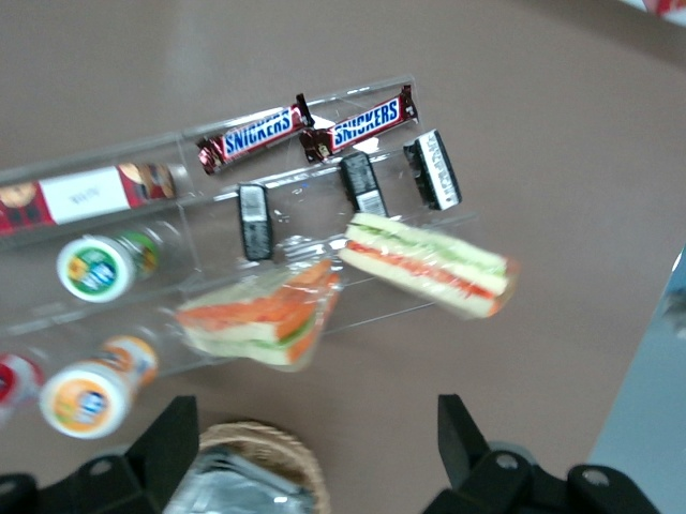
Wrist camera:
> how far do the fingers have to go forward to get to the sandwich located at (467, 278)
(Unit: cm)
Approximately 14.9 cm.
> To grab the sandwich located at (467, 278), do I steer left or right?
Right.
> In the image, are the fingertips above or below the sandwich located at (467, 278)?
Below.
